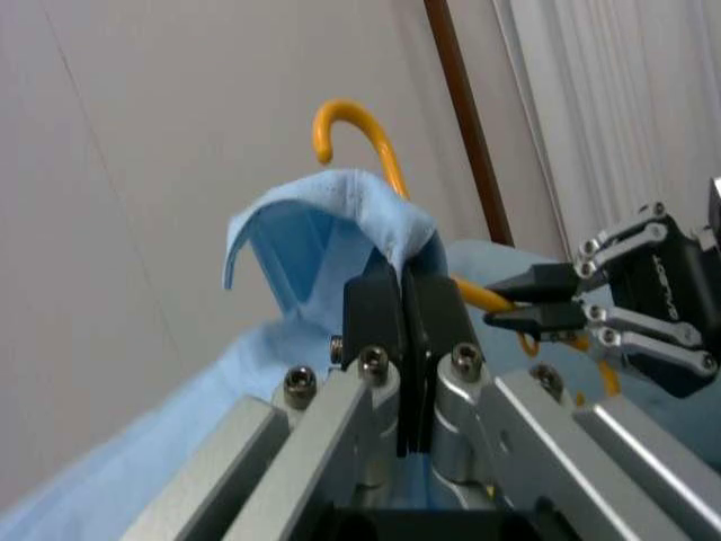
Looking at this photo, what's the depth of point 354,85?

That's 84.5 cm.

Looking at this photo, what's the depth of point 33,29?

That's 54.9 cm.

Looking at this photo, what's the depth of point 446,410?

That's 9.9 cm.

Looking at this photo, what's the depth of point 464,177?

That's 100.7 cm.

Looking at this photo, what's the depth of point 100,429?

That's 56.3 cm.

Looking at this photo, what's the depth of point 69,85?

That's 56.3 cm.

